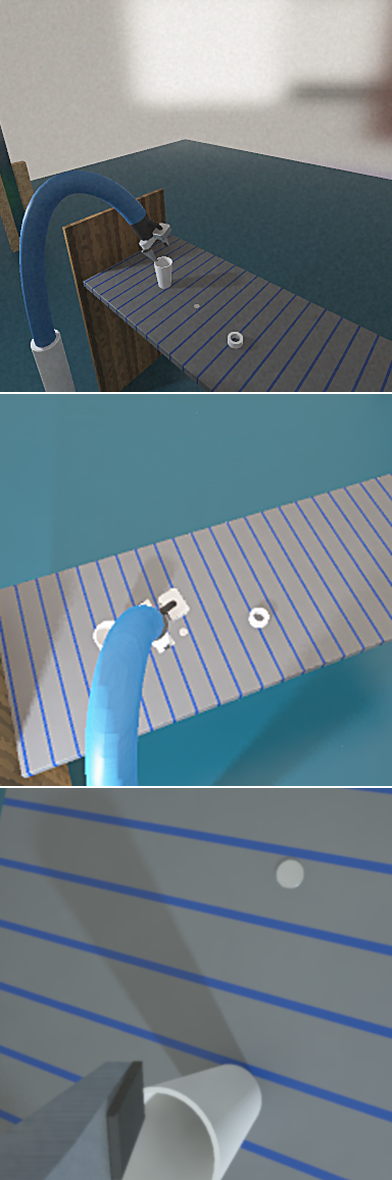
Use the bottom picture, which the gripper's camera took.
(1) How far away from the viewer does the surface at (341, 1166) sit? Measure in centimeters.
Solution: 32.7 centimeters
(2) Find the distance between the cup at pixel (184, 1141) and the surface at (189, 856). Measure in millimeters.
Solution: 224 millimeters
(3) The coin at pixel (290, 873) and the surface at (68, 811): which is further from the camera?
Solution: the surface at (68, 811)
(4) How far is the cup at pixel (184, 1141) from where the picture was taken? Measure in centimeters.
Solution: 33.0 centimeters
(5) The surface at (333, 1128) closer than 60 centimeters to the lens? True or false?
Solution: true
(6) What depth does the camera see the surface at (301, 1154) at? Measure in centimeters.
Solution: 34.0 centimeters
